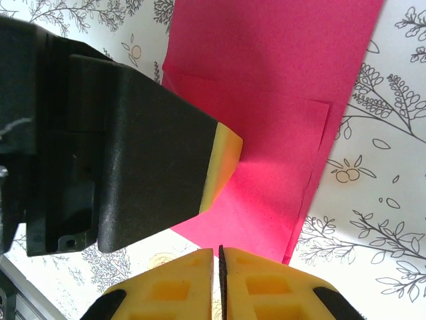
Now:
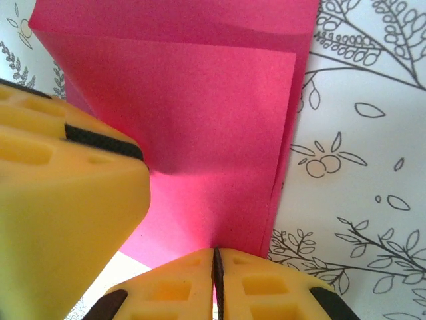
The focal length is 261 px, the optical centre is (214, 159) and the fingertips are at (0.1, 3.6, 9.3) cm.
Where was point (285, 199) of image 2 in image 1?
[319, 195]
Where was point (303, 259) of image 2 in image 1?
[325, 237]
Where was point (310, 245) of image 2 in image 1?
[331, 228]
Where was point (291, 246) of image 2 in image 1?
[318, 228]
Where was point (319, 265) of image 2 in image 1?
[336, 242]
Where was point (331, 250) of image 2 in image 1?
[346, 232]
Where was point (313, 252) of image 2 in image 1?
[333, 233]
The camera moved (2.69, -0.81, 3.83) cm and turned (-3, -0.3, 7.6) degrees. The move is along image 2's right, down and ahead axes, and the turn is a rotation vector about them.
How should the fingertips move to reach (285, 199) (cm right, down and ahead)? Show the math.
Match in image 1: (319, 195)
Lens distortion: small
Without the rotation = (319, 195) rotated by (3, 0.3, -7.6) degrees = (323, 167)
Parallax in x = 323 − 285 = 38 px
Pixels from centre = 323 − 214 = 109 px
Depth = (focal length × move right − pixels from centre × move ahead) ÷ parallax = (261 × 2.69 − 109 × 3.83) ÷ 38 = (702.09 − 417.47) ÷ 38 = 284.62 ÷ 38 = 7.5 cm
Right of the camera = (x − centre x) × depth ÷ focal length = (285 − 214) × 7.5 ÷ 261 = 2.0 cm
Down from the camera = (y − centre y) × depth ÷ focal length = (199 − 159) × 7.5 ÷ 261 = 1.1 cm
Offset = (right, down, depth) − fingertips = (2.0, 1.1, 7.5) − (0.1, 3.6, 9.3) = (1.9, -2.5, -1.8) cm
Between the fingers? no
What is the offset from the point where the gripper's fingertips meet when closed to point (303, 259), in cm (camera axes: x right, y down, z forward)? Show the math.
Match in image 1: (325, 237)
Lens distortion: small
Without the rotation = (325, 237) rotated by (3, 0.3, -7.6) degrees = (334, 207)
Parallax in y = 207 − 259 = -52 px
Pixels from centre = 207 − 159 = 48 px
Depth = (focal length × move down − pixels from centre × move ahead) ÷ parallax = (261 × (-0.81) − 48 × 3.83) ÷ (-52) = (-211.41 − 183.84) ÷ (-52) = -395.25 ÷ (-52) = 7.6 cm
Right of the camera = (x − centre x) × depth ÷ focal length = (303 − 214) × 7.6 ÷ 261 = 2.6 cm
Down from the camera = (y − centre y) × depth ÷ focal length = (259 − 159) × 7.6 ÷ 261 = 2.9 cm
Offset = (right, down, depth) − fingertips = (2.6, 2.9, 7.6) − (0.1, 3.6, 9.3) = (2.5, -0.7, -1.7) cm
Between the fingers? maybe
